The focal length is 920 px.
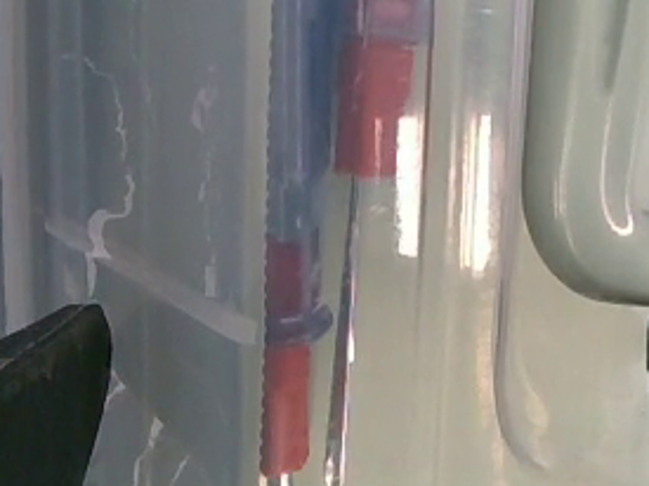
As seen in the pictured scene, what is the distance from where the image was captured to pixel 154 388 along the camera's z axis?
5.83 inches

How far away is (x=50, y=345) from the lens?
0.129 meters

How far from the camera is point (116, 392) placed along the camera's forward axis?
0.157 metres

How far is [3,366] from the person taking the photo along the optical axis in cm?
11.6

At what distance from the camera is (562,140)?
0.416ft

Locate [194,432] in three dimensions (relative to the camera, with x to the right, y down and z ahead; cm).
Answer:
(-1.9, 2.9, 14.1)

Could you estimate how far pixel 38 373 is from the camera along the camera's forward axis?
0.404ft

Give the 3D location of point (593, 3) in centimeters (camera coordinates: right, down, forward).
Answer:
(3.7, -3.3, 12.2)

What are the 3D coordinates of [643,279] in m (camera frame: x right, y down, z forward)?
(0.048, 0.005, 0.136)

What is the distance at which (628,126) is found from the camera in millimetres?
130

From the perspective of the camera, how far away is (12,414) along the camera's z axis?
0.115 metres

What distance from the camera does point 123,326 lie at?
153 mm
